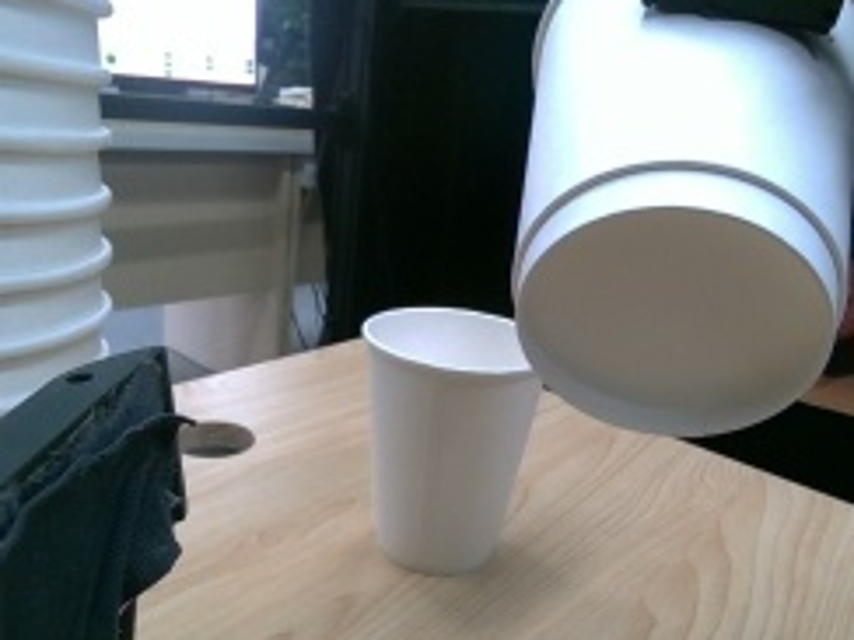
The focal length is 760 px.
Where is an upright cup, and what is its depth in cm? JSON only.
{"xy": [449, 435], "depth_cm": 32.6}
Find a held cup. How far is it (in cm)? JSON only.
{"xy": [680, 211], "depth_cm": 12.4}
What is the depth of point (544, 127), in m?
0.165
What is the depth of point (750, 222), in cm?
12.2
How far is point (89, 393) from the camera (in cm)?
8.1
